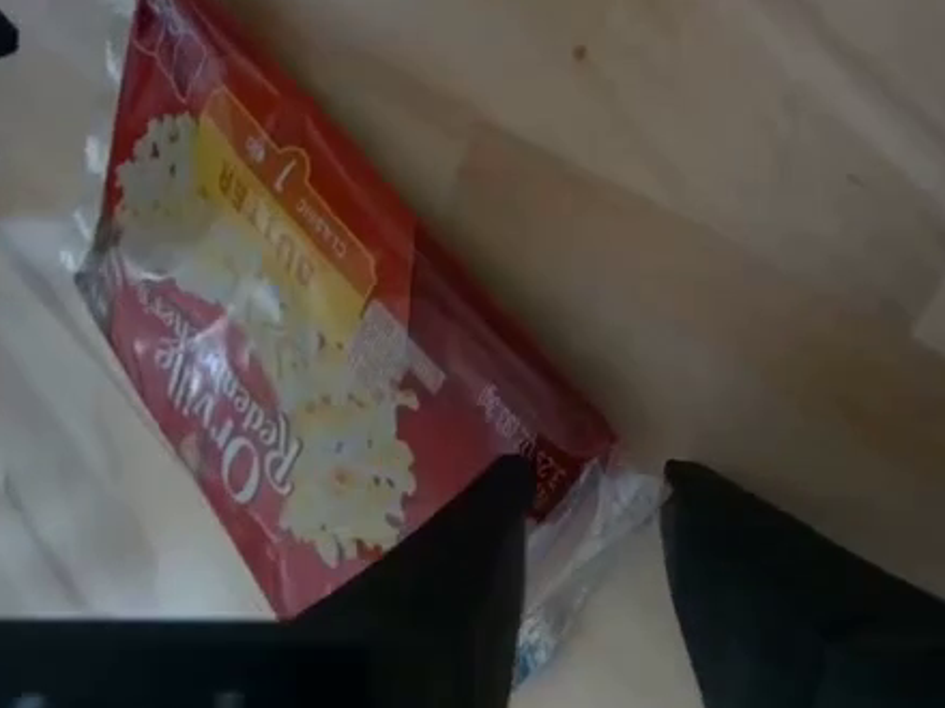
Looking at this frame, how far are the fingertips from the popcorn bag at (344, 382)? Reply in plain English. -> The separation between the fingertips and the popcorn bag at (344, 382) measures 0.055 m.
